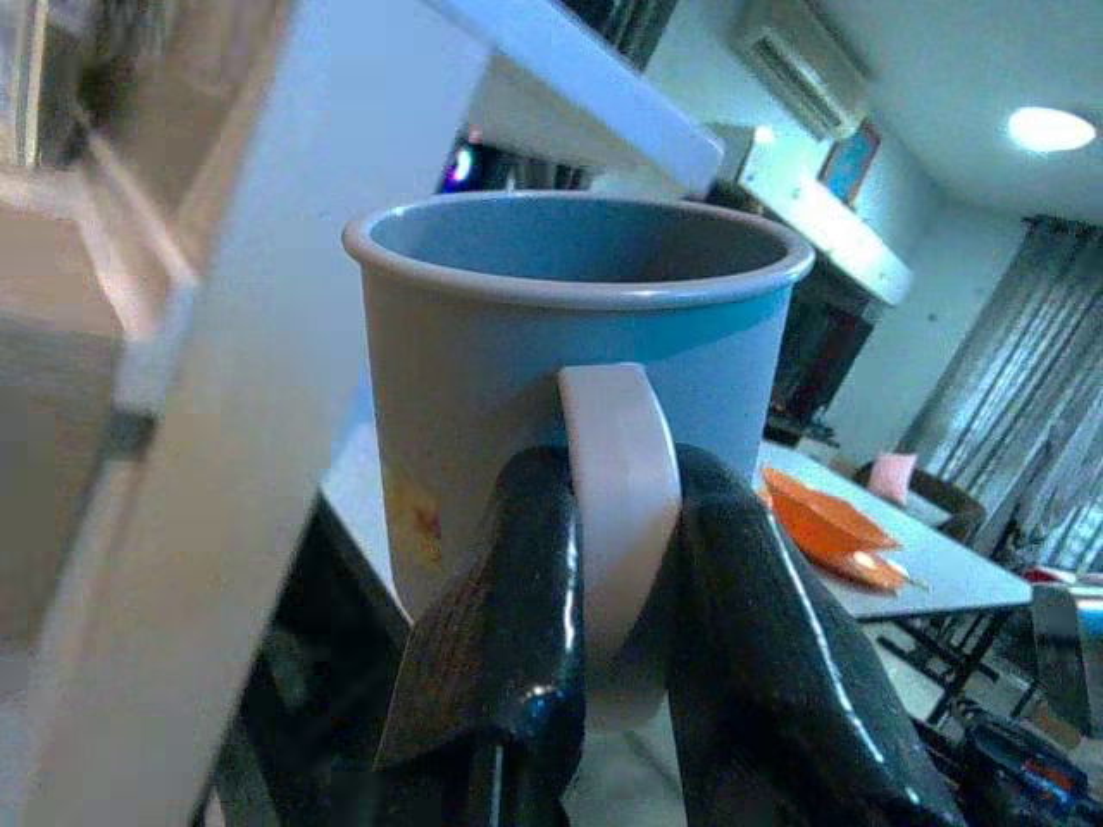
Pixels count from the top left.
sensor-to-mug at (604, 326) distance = 4 inches
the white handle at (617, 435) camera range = 3 inches
